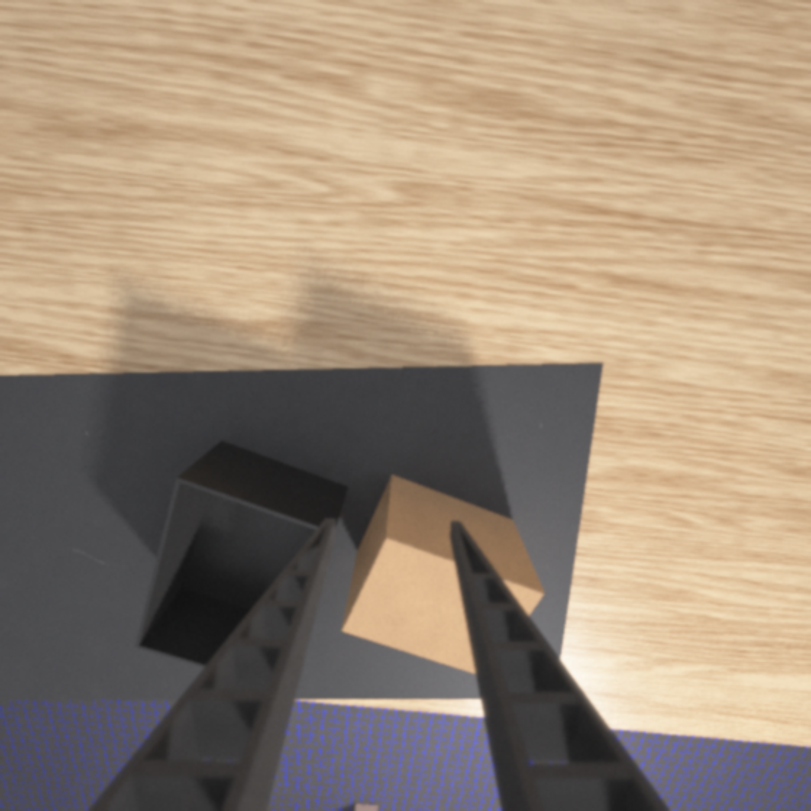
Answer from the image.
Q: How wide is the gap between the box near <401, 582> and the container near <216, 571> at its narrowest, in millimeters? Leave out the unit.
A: 30
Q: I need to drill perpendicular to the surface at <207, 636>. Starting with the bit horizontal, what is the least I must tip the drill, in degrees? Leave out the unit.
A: 0
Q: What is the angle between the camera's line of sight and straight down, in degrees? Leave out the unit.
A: 18
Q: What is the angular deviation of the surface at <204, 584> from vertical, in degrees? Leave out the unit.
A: 90
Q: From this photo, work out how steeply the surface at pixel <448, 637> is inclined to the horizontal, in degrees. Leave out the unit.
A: 0
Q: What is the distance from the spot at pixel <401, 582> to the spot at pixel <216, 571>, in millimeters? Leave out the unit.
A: 201
